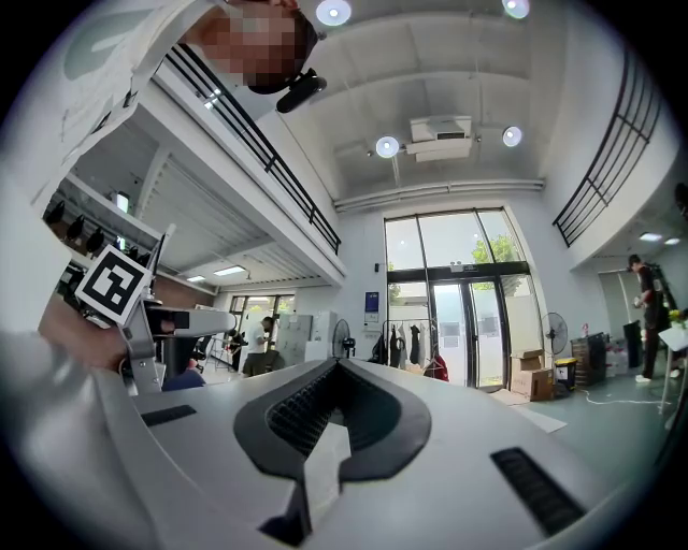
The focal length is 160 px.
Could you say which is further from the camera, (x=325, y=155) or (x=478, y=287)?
(x=325, y=155)

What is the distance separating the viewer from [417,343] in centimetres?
281.8

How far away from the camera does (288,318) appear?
3786mm

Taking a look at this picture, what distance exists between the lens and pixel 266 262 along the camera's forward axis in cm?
371.2

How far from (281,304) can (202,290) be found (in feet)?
12.160

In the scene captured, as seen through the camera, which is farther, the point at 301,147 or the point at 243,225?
the point at 301,147

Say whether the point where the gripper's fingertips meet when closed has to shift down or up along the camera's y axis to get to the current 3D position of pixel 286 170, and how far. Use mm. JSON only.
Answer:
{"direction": "up", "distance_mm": 2084}

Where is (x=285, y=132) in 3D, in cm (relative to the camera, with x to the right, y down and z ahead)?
(-118.5, -320.9, 270.4)

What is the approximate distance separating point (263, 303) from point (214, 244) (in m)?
2.692

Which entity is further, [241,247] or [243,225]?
[241,247]

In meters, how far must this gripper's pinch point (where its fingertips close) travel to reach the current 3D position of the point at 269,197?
2.490

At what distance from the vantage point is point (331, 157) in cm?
404.2

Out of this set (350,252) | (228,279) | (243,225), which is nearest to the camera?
(243,225)

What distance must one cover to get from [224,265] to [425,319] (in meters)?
5.095

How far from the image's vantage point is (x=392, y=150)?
3075 millimetres

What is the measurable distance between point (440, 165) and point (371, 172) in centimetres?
211.6

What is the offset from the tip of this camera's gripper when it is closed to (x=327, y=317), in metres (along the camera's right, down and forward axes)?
(-0.277, 0.791, 3.474)

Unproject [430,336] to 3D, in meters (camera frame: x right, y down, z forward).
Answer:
(1.878, 1.180, 3.009)

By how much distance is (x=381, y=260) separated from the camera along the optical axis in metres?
3.979

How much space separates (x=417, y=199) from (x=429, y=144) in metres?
1.500

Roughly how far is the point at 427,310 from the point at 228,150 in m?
4.375

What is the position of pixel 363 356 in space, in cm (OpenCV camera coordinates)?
(51.4, 164.1, 328.1)

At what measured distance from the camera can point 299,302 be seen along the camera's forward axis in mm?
4389

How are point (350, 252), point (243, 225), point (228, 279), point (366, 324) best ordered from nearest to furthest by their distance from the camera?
point (243, 225)
point (366, 324)
point (350, 252)
point (228, 279)

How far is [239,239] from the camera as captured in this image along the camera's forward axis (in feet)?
9.375

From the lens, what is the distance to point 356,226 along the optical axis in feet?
15.225

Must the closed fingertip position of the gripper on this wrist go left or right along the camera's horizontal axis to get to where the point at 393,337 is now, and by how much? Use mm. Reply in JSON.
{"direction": "right", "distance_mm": 1126}
